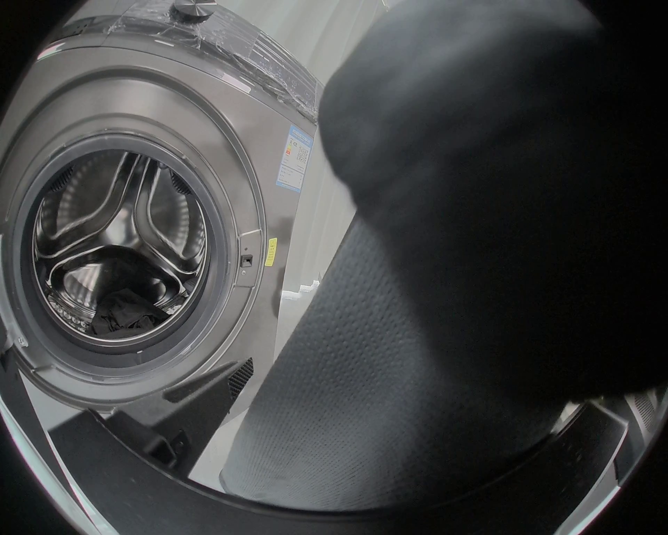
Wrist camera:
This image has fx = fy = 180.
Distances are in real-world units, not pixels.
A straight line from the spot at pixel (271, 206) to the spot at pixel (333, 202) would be 106 cm long.
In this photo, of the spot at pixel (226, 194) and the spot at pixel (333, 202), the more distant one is the spot at pixel (333, 202).
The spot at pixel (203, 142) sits 17 cm from the camera.
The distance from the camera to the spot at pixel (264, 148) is 24 cm.
